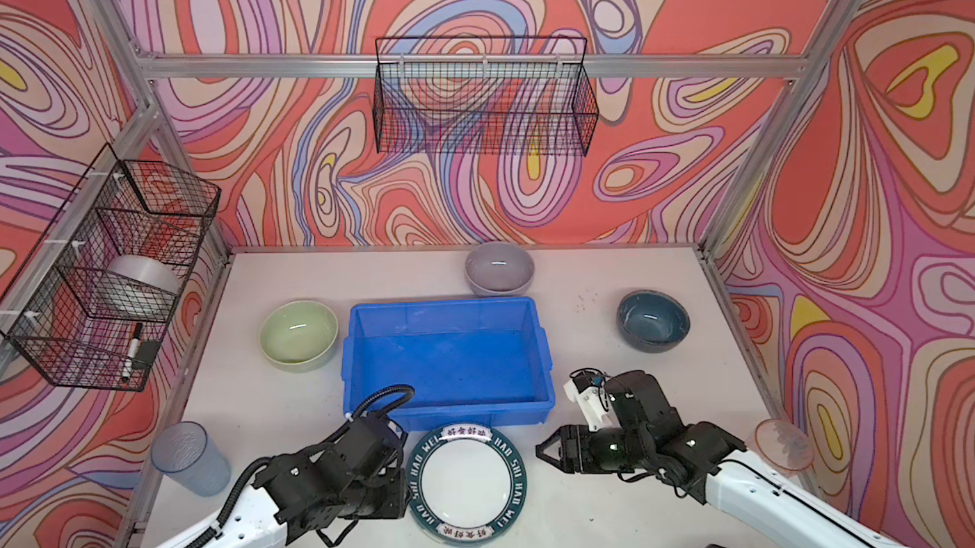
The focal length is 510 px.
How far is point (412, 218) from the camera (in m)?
1.23
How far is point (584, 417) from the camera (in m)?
0.74
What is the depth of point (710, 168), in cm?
113.1
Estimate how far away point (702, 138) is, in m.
1.07
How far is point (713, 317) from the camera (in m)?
1.13
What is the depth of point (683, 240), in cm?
129.7
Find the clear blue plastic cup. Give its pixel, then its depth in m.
(204, 465), 0.756 m
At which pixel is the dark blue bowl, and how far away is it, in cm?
(651, 321), 109.0 cm
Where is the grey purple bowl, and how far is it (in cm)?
(499, 267), 115.7 cm
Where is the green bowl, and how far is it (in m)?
(295, 335), 1.053 m
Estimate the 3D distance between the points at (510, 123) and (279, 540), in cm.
85.9
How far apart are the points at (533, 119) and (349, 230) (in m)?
0.50
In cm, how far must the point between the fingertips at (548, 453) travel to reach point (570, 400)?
10.0
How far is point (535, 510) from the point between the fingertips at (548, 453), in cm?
11.6
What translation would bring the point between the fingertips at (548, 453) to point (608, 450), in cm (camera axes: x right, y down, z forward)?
5.9, -3.8, -11.2
